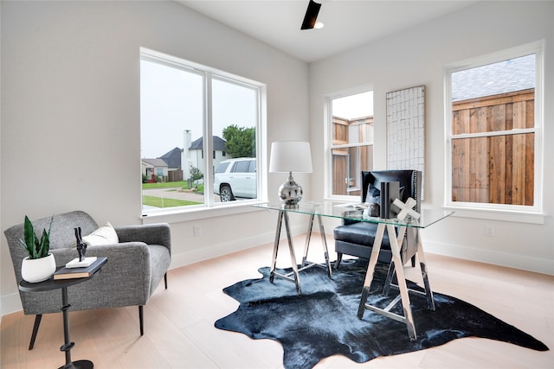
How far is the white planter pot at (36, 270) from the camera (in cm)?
135.0
